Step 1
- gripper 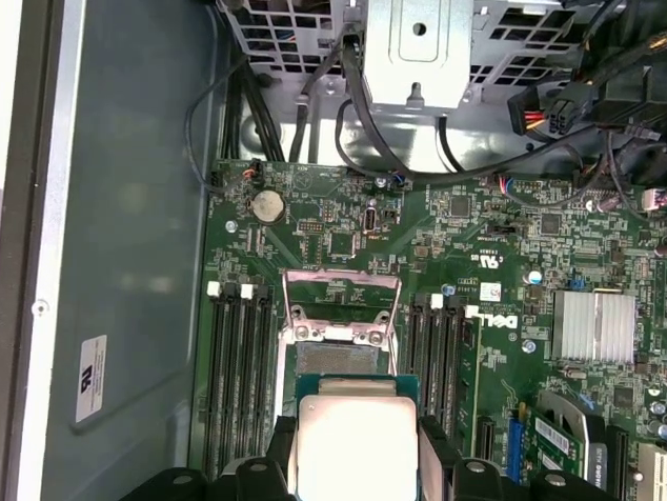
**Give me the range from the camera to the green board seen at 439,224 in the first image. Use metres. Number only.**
0.267

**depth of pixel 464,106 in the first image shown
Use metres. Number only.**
0.284

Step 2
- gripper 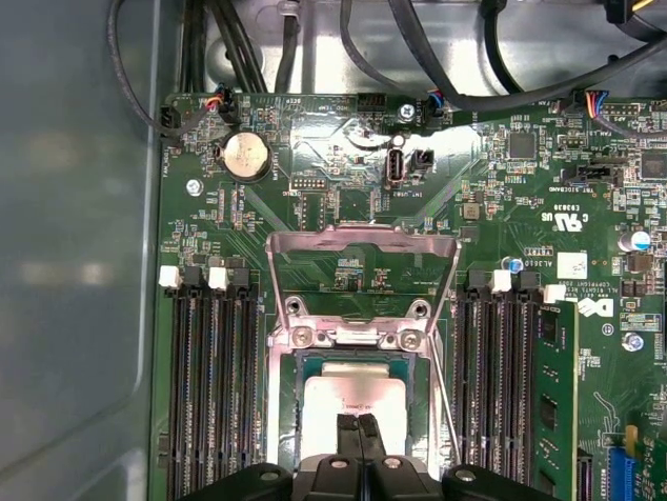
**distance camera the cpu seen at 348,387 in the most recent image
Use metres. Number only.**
0.173

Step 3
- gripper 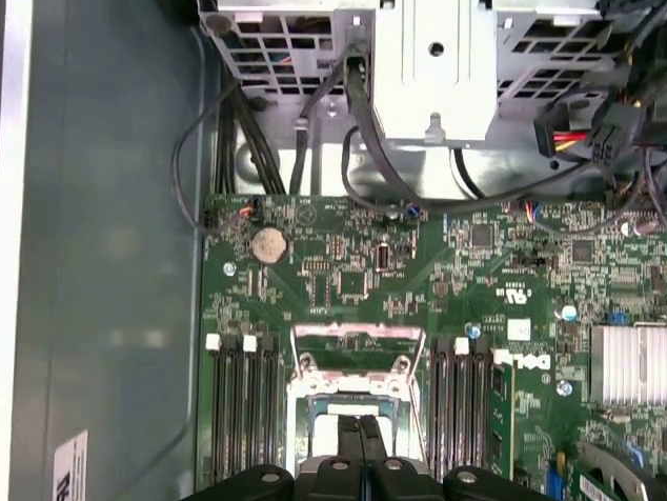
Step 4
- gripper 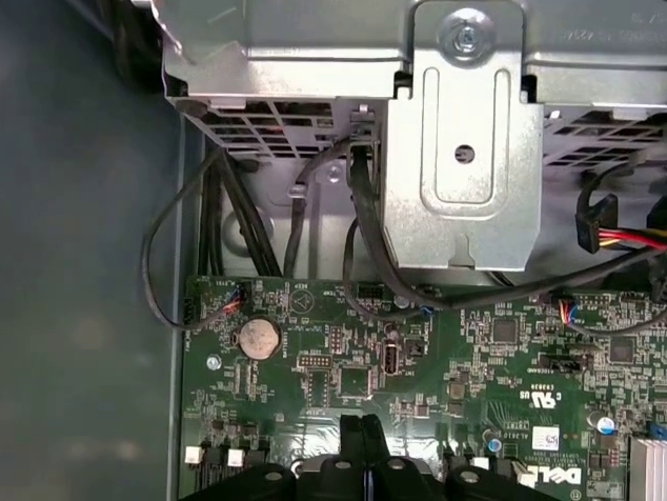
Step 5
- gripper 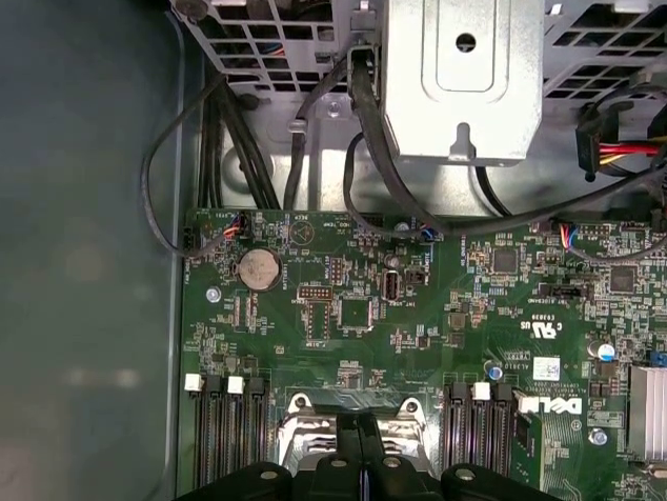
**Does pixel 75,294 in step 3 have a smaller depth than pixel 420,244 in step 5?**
yes

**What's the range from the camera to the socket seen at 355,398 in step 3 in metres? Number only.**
0.234

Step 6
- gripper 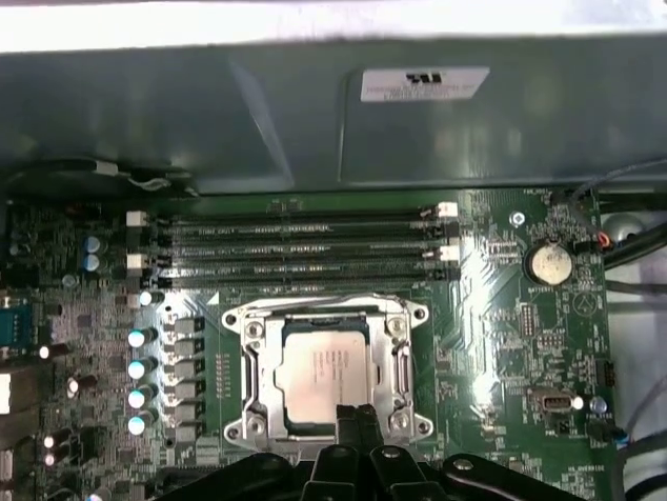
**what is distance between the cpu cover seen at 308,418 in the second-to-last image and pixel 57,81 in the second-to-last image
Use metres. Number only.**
0.166

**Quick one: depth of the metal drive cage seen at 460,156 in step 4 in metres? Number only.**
0.131

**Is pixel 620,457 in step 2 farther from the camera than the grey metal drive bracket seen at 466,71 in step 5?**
yes

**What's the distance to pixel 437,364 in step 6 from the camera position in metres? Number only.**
0.207

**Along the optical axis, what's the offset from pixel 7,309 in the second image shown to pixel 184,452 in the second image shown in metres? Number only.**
0.073

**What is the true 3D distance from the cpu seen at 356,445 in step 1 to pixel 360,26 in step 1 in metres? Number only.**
0.191

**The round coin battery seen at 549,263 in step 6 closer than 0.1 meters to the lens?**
no

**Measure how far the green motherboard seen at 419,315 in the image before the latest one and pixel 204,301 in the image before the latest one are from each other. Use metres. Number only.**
0.109

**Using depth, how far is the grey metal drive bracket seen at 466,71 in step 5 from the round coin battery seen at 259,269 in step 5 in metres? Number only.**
0.127

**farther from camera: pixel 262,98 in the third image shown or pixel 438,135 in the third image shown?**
pixel 262,98 in the third image shown

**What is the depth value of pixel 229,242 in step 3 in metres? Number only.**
0.246

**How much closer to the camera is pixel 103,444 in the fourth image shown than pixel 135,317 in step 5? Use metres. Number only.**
0.022

